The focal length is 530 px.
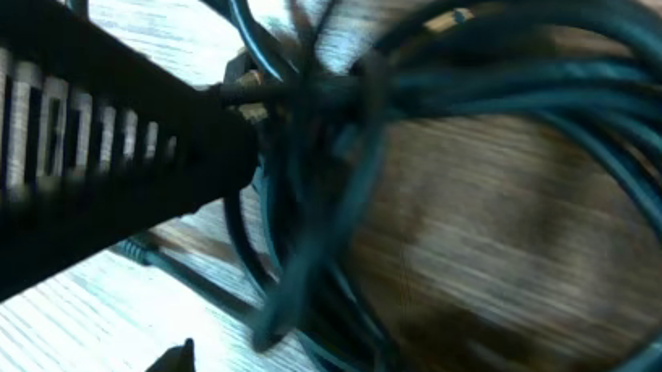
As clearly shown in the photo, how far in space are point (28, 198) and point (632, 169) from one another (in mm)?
121

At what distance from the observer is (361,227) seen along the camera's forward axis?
15.4 centimetres

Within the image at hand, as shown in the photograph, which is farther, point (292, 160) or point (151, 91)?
point (292, 160)

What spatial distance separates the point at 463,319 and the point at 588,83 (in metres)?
0.065

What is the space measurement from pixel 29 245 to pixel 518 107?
0.342 feet

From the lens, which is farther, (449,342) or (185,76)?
(185,76)

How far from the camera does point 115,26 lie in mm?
202

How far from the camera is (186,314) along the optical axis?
182mm

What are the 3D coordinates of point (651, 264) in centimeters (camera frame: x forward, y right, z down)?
(12.3, 7.1, 1.8)

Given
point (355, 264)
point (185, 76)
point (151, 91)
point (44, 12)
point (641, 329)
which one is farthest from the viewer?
point (185, 76)

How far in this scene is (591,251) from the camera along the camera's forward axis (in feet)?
0.420

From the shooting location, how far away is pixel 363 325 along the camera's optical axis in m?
0.141

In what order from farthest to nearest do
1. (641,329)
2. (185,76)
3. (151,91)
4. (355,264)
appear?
1. (185,76)
2. (355,264)
3. (641,329)
4. (151,91)

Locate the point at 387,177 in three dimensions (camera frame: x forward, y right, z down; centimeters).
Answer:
(15.0, 1.6, -0.3)

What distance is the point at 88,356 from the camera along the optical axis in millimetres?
205

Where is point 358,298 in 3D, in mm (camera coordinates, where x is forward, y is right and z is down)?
(144, 7, 31)

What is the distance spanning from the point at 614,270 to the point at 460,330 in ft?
0.129

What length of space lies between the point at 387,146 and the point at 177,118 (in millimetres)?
64

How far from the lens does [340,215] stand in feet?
0.416

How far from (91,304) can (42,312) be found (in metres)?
0.033

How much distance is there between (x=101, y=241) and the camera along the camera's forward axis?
0.329ft

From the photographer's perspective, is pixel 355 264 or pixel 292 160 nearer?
pixel 292 160

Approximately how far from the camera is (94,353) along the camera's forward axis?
0.204m
